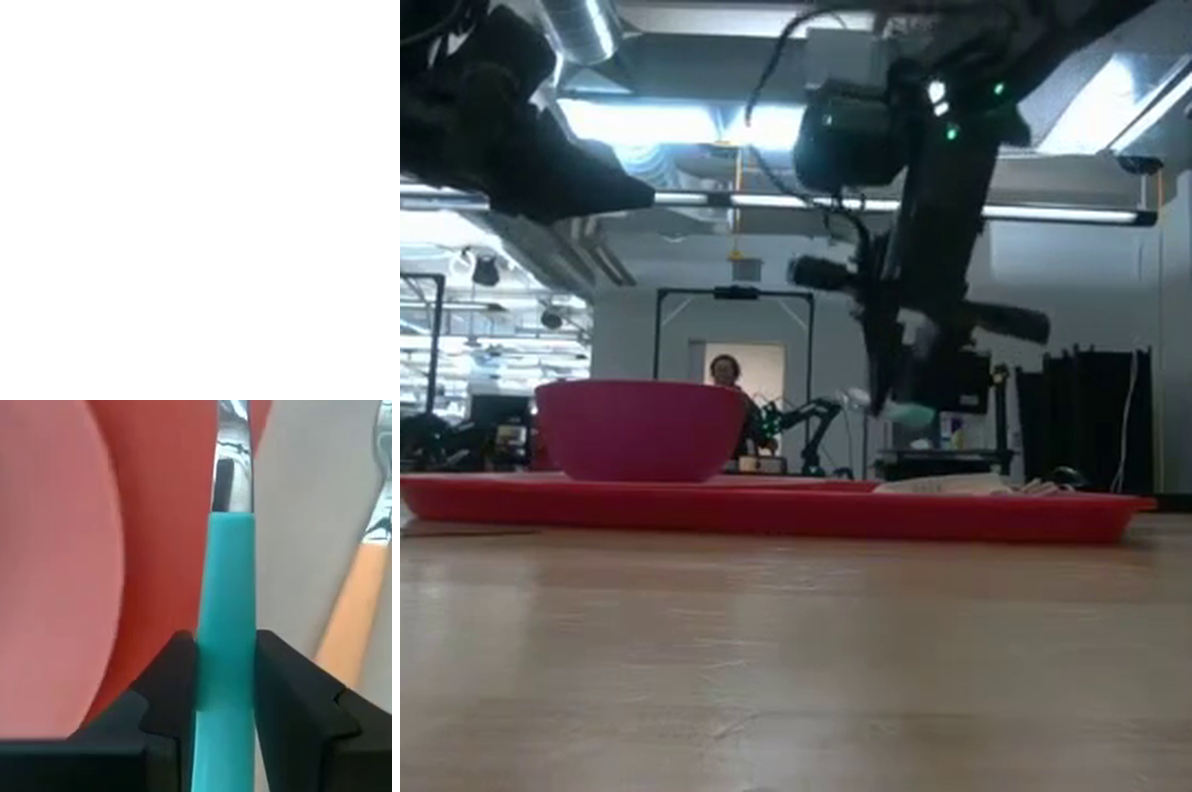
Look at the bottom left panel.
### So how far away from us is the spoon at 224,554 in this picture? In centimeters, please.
Somewhere near 10.2 cm.

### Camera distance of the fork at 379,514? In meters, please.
It's about 0.163 m away.

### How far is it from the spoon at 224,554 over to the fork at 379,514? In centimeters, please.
The distance is about 9.0 cm.

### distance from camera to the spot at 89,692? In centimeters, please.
17.8 cm from the camera.

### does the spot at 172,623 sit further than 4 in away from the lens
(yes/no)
Yes.

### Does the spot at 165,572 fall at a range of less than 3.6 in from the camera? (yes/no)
No.

